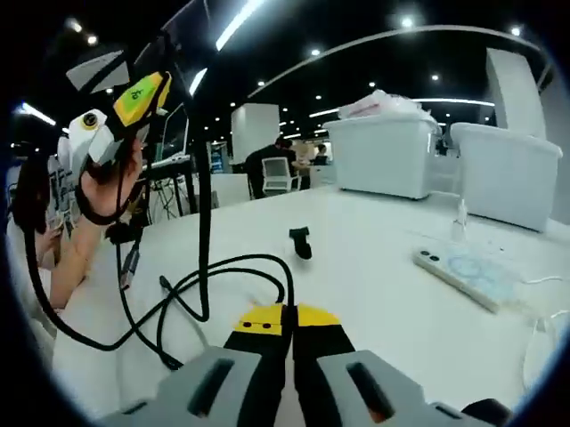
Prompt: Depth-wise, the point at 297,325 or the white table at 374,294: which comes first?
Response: The point at 297,325.

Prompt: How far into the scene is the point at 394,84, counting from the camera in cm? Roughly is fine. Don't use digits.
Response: Three hundred sixteen centimetres.

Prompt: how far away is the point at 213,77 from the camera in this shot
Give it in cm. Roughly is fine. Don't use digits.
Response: Two hundred ninety centimetres.

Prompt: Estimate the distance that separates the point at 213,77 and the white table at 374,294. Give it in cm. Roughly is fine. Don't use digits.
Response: Four hundred forty-one centimetres.

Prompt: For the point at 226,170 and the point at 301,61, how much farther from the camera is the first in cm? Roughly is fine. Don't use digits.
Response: Two hundred sixty-seven centimetres.

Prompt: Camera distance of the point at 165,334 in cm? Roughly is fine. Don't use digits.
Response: Twelve centimetres.

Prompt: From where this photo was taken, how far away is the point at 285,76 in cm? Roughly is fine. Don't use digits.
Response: Three hundred thirty-three centimetres.

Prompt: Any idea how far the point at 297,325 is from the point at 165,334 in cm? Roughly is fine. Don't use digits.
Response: Fourteen centimetres.

